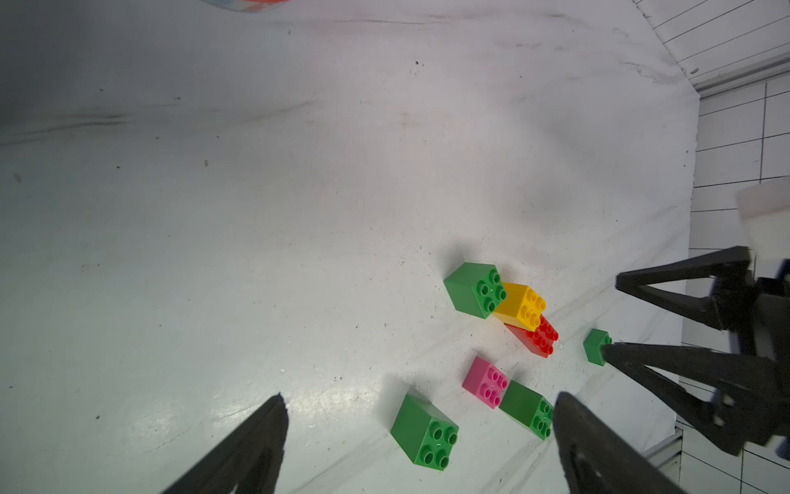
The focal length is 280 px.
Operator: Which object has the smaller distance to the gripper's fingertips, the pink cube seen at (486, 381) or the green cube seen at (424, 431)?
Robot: the green cube
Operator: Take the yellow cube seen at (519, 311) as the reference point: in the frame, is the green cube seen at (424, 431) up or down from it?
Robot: down
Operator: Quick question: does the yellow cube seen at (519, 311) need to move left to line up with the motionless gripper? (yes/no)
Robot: yes
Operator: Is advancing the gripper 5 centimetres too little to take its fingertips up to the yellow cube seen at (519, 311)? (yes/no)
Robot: yes
